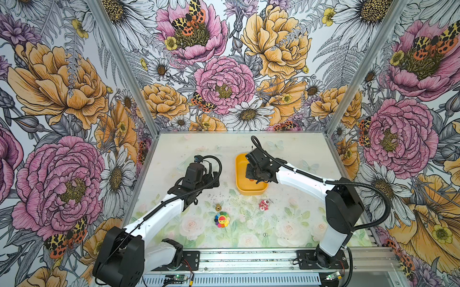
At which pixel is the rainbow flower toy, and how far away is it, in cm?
(222, 219), 85.1 cm
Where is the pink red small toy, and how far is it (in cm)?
(263, 205), 86.4 cm
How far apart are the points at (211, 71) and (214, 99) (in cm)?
16.8
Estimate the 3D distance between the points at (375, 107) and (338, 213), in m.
0.68
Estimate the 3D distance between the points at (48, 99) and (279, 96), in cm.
99.1
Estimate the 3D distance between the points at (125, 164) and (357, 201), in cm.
100.5
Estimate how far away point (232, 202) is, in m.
0.92
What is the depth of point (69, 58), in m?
0.62
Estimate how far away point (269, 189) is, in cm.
96.2
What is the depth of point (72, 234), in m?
0.64
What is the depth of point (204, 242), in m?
0.80
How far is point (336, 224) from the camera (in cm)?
49.5
